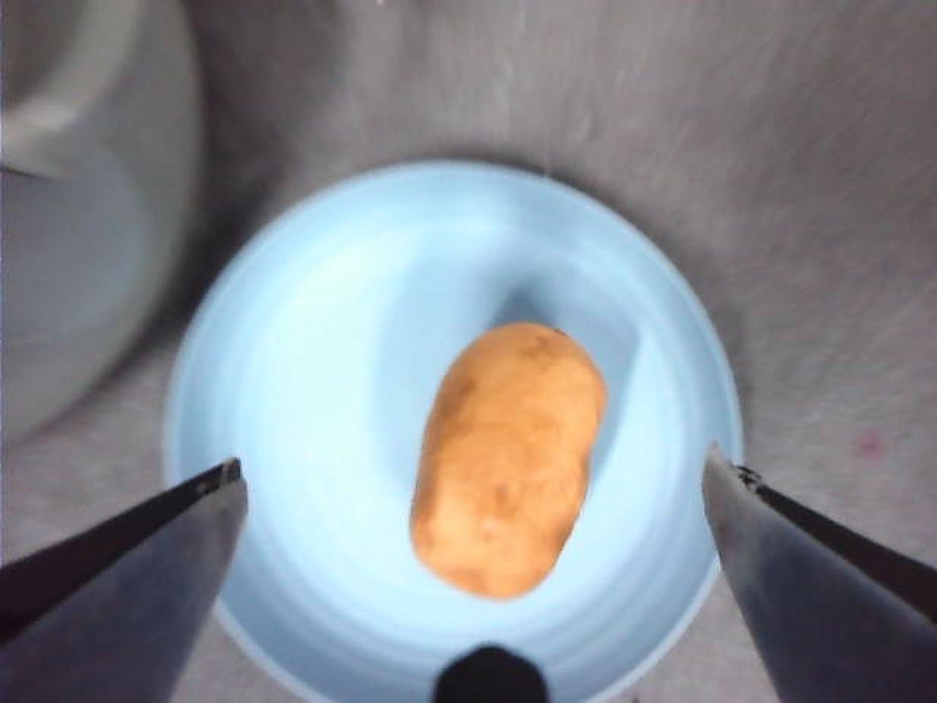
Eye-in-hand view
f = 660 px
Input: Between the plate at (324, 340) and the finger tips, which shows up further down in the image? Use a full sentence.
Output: In the image, the finger tips appear further down.
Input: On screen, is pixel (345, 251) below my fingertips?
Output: No.
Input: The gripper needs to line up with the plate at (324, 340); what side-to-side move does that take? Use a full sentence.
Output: Lining my fingers up with the plate takes a sideways move of 59 millimetres to the left.
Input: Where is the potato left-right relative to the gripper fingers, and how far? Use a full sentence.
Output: The left/right displacement of the potato relative to the tool tip is 10 millimetres to the right.
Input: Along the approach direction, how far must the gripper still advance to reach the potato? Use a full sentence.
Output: The remaining forward travel before the fingers are even with the potato is 63 millimetres.
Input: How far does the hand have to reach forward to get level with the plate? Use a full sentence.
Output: The forward offset of the plate from the gripper's fingertips along the tool axis is 121 millimetres.
